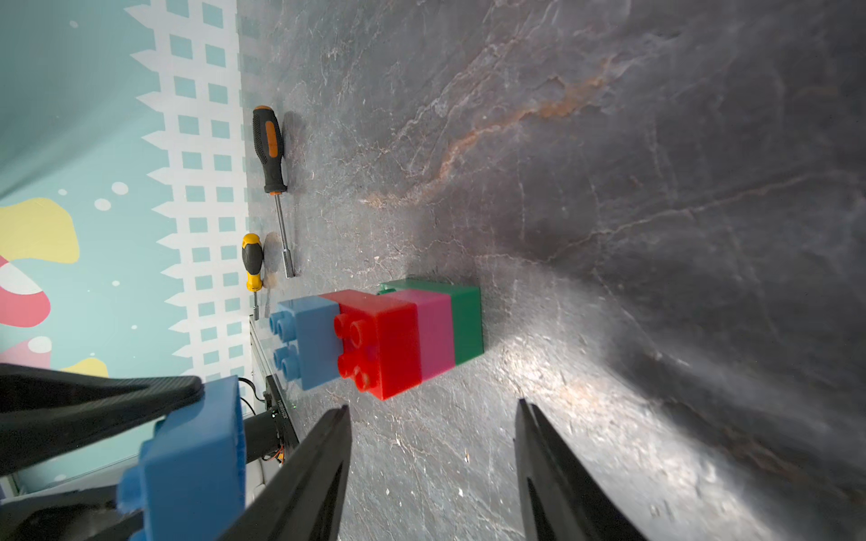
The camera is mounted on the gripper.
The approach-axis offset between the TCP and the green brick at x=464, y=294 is 6 centimeters.
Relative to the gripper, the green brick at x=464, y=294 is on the right.
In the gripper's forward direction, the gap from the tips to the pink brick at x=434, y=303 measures 5 centimeters.
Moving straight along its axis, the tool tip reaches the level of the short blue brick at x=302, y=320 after 4 centimeters.
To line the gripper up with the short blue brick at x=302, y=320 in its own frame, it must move 1 centimeter up.
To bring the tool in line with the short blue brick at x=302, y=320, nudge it left.
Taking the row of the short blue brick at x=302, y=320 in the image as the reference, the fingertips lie below it.
